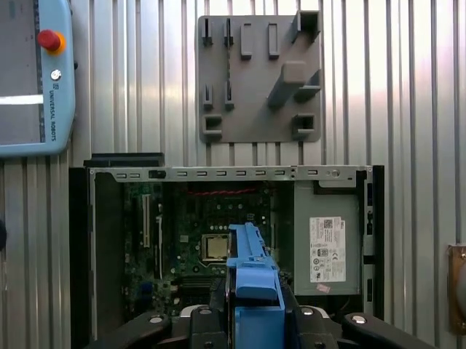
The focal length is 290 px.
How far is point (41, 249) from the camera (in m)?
0.492
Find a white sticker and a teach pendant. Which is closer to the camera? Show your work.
White sticker: pixel (327, 240), depth ≈ 34.2 cm
Teach pendant: pixel (33, 80), depth ≈ 45.5 cm
Depths: 34.2 < 45.5
Closer: white sticker
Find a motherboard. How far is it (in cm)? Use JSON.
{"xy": [212, 240], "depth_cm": 47.5}
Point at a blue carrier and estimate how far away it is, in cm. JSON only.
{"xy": [250, 268], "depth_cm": 13.9}
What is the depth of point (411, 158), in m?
0.500
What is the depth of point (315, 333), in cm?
9.5
